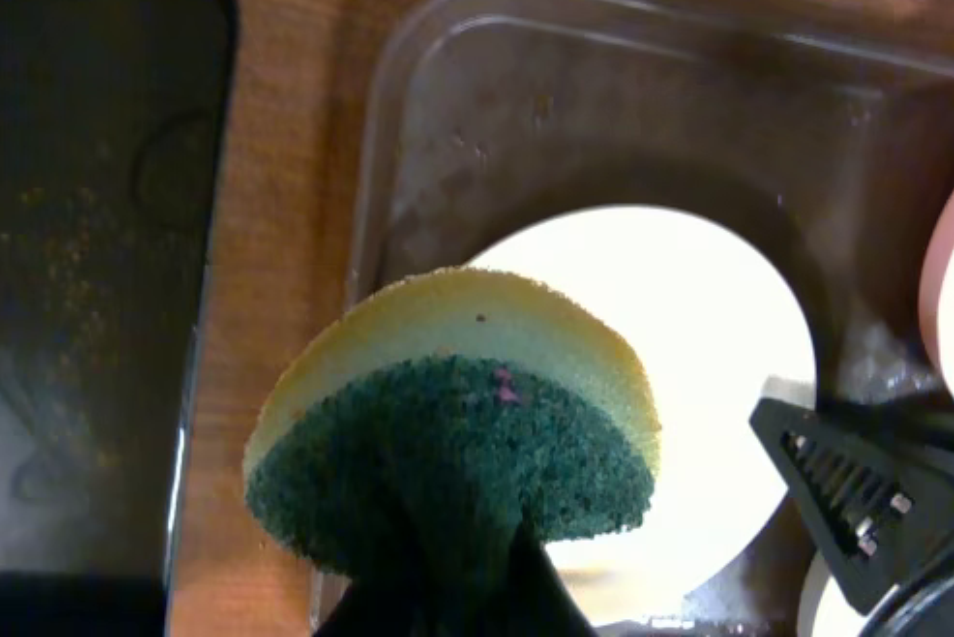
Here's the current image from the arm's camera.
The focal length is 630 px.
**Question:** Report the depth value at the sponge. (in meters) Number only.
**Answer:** 0.075

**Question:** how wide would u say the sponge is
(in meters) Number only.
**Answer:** 0.039

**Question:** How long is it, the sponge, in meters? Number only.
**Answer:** 0.057

